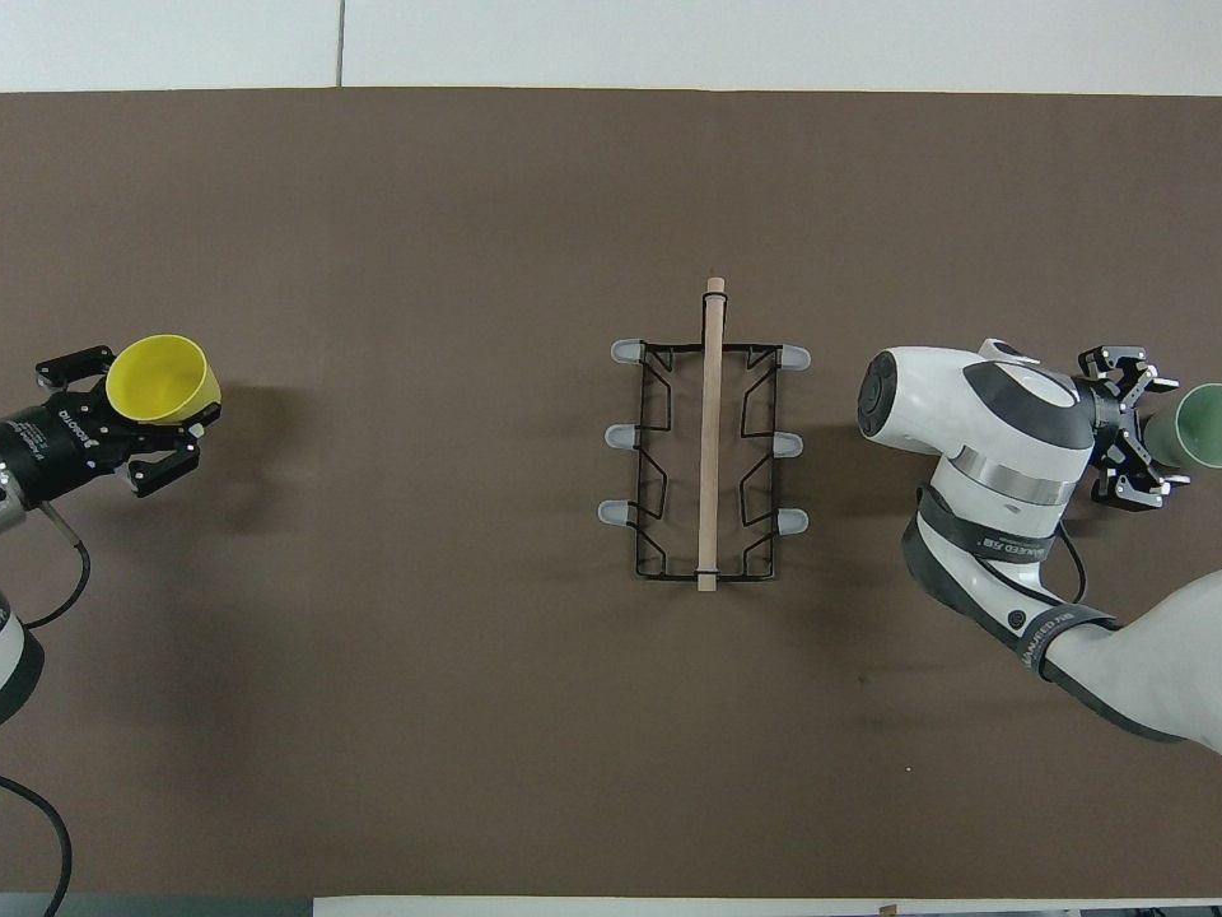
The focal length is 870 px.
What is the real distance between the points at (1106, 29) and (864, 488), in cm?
55.0
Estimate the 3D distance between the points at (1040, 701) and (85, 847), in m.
0.907
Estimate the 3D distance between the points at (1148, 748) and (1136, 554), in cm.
18.1
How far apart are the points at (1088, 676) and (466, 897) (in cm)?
60.1
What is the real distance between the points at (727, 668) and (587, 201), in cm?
48.5
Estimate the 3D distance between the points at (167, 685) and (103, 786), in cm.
10.3
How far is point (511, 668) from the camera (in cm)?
83.9
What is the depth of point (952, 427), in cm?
63.2
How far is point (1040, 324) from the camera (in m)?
0.877
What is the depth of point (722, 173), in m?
0.892
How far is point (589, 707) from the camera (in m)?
0.836
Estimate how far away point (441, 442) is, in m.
0.859
